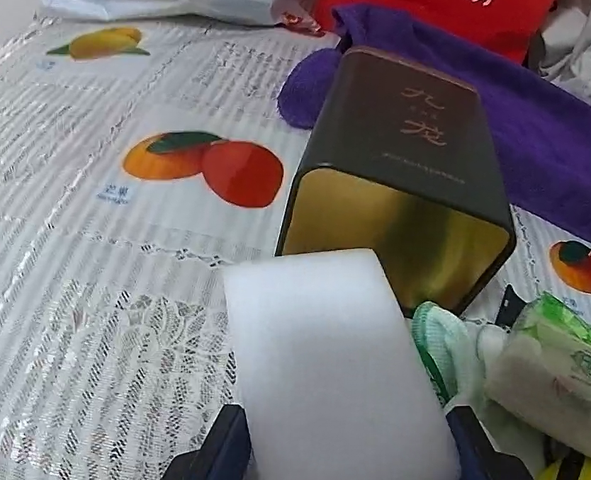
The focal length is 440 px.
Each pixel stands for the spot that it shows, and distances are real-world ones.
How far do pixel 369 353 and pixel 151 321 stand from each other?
0.084 meters

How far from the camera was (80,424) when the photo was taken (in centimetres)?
12.1

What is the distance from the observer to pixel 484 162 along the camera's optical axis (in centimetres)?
15.8

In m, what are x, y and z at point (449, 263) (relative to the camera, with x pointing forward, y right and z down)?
(0.153, 0.056, 0.008)

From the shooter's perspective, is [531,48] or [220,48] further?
[531,48]

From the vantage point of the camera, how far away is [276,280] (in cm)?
13.3

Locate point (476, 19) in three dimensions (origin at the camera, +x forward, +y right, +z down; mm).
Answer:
(375, 173, -232)

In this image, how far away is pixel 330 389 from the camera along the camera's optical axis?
0.109 m

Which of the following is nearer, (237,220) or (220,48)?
(237,220)

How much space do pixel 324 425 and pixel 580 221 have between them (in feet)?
0.800

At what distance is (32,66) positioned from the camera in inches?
10.63

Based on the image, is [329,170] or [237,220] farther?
[237,220]

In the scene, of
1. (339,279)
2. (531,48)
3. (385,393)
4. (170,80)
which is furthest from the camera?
(531,48)

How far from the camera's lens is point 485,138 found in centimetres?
17.5

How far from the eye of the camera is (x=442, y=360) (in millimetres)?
129

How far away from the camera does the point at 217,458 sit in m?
0.086

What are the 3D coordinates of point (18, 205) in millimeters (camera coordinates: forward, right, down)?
(180, -134, -21)

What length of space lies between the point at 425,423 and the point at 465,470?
17 mm

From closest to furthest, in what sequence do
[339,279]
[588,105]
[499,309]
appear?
[339,279] < [499,309] < [588,105]

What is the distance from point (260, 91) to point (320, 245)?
164mm

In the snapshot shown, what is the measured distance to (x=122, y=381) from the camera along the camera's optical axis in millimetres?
135

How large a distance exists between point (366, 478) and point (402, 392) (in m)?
0.026

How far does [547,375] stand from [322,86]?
0.645 feet
